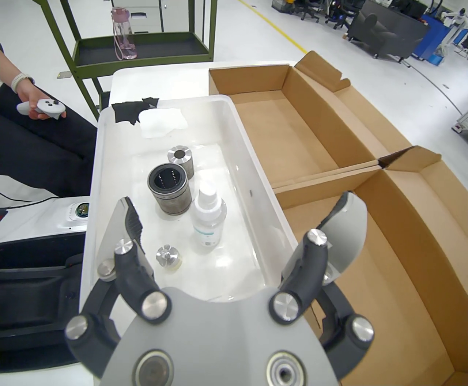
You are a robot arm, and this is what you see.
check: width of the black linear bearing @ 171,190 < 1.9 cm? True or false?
false

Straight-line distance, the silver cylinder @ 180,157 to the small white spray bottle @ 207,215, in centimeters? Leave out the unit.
13.9

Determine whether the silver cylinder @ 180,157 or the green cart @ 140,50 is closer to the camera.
silver cylinder

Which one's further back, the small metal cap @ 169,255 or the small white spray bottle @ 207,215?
small metal cap

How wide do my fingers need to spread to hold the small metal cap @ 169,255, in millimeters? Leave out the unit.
24

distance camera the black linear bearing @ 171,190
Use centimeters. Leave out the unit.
21.9

